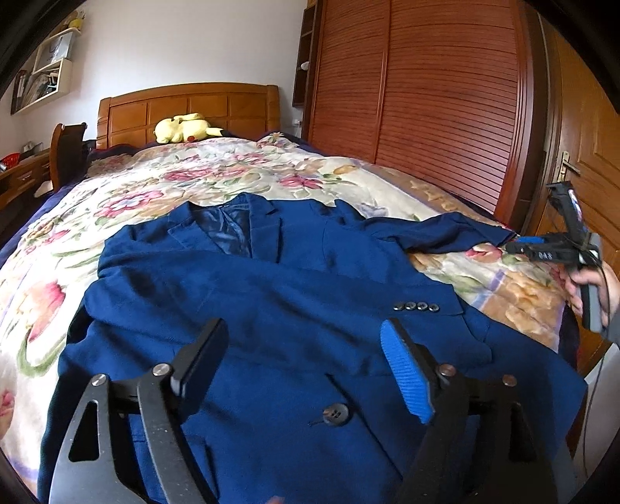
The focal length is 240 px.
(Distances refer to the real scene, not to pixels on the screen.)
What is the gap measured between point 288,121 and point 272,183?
51.91 inches

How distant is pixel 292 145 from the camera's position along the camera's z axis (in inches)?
50.70

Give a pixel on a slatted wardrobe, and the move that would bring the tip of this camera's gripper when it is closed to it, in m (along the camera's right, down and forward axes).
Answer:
(446, 109), offset (0.511, -0.582, 0.485)

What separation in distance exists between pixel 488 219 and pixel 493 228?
0.358 feet

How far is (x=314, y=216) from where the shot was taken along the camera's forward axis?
433mm

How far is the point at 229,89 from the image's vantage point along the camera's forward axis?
1273 mm

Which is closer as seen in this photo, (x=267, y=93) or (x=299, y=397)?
(x=299, y=397)

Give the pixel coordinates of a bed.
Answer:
(515, 299)

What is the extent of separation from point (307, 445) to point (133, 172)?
1085 millimetres

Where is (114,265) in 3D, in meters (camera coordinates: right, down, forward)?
(-0.237, 0.004, 0.230)

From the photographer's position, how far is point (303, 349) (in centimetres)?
18.6

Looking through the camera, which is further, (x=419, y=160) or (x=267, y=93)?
(x=267, y=93)

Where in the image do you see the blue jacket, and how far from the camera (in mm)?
(271, 310), 224 mm

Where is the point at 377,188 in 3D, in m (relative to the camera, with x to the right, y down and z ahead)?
(0.205, -0.204, 0.621)

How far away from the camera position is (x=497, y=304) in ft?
0.810

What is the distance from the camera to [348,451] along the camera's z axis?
0.111m

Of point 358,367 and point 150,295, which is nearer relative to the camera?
point 358,367

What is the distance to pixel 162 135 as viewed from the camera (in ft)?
3.568

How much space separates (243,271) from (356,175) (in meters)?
0.540

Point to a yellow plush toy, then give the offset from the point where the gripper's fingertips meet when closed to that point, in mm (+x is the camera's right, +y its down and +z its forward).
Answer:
(186, 126), offset (-700, -842, 1011)

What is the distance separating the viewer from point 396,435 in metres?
0.118
